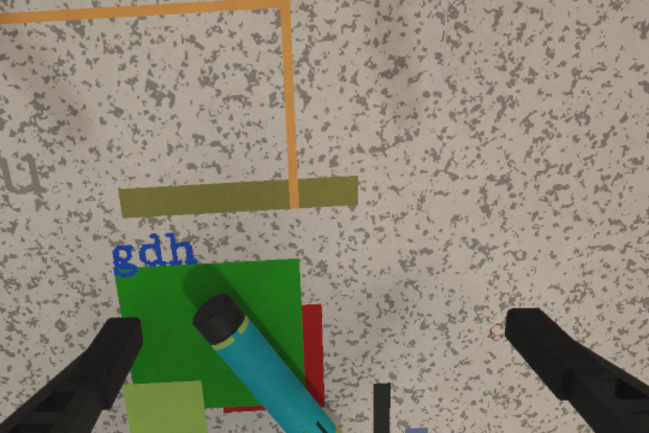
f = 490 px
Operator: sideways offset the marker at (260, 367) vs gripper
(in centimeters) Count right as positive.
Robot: -2
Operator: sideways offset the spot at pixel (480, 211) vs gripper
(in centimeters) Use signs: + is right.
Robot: 6
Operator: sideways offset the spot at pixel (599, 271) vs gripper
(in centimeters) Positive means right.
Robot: 11
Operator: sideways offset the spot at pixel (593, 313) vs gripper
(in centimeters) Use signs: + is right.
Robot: 12
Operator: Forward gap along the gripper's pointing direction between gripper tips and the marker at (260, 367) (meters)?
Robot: 0.04
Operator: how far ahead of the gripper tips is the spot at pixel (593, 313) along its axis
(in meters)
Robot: 0.06
